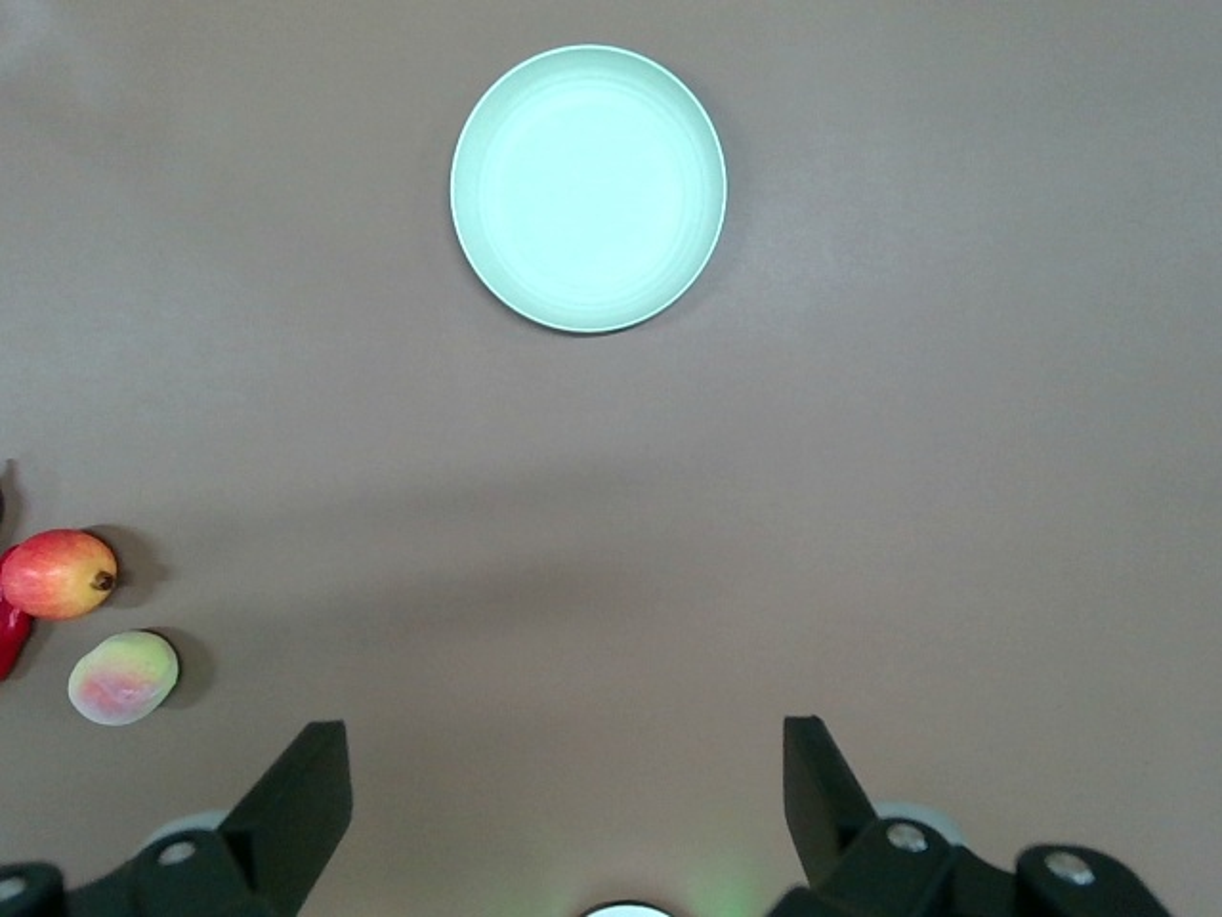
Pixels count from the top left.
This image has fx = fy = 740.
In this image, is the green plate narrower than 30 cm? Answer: Yes.
